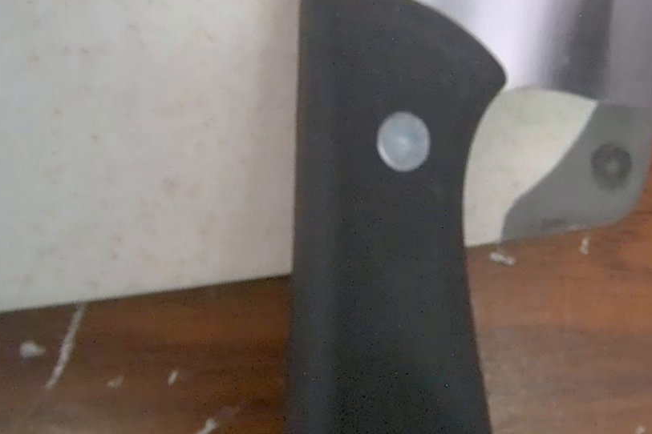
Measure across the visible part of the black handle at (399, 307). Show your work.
Real span: about 2.7 cm
Edge pixels: (293, 307), (469, 308)
Span in the image = sqrt((469 - 293)^2 + (308 - 307)^2) = 176 px
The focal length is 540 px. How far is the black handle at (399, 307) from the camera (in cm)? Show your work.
Depth = focal length * real span / span in the image = 540 * 2.7 / 176 = 8.3 cm
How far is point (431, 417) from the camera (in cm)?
8.0
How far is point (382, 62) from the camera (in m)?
0.086
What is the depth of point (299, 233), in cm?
8.4
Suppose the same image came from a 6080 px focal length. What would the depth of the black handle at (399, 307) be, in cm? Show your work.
Depth = focal length * real span / span in the image = 6080 * 2.7 / 176 = 93.3 cm
